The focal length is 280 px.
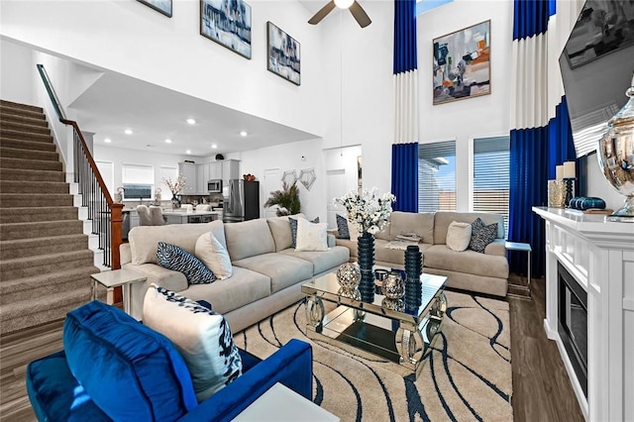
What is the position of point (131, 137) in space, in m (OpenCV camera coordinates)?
(-4.27, -1.70, 6.52)

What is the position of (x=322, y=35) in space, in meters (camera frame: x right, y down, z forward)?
(0.12, -4.00, 6.46)

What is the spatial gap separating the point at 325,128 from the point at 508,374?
5.59 meters

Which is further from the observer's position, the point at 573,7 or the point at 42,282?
the point at 42,282

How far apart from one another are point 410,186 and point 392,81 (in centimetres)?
210

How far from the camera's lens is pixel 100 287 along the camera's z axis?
3.14m

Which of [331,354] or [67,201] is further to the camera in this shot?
[67,201]

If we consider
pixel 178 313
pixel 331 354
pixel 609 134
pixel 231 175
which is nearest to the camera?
pixel 178 313

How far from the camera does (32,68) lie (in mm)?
5762

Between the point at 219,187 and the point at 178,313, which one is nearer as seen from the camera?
the point at 178,313

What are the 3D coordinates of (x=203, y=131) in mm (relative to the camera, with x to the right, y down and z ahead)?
(-2393, -1682, 5988)

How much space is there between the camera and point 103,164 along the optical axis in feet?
25.3

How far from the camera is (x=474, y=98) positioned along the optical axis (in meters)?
4.77

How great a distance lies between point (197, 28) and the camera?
3953mm

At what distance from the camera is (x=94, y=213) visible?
12.7 ft

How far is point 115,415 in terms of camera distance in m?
0.77

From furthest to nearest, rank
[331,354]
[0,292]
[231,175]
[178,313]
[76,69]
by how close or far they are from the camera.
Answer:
[231,175]
[76,69]
[0,292]
[331,354]
[178,313]

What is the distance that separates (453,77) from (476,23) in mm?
883

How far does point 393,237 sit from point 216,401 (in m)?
4.11

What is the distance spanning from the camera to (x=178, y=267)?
7.50 ft

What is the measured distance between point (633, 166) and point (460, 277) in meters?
2.60

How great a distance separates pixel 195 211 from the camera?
24.3ft

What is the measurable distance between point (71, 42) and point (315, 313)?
358 centimetres
